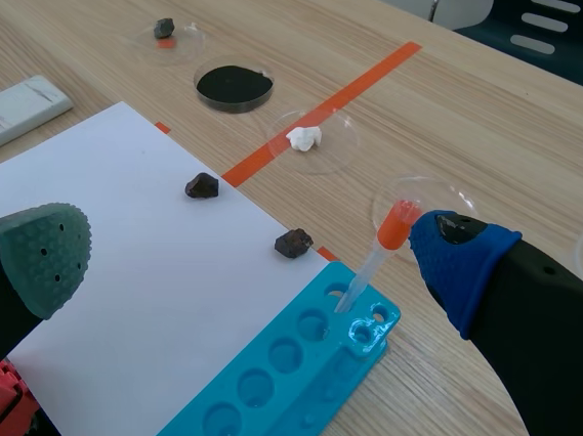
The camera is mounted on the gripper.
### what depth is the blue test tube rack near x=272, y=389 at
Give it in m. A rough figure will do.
0.24

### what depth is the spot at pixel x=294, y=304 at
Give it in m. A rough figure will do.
0.27

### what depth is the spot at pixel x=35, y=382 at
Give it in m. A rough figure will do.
0.26

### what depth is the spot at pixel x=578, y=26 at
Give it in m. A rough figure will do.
0.95

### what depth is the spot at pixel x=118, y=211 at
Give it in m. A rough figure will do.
0.34

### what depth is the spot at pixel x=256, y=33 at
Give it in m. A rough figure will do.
0.51

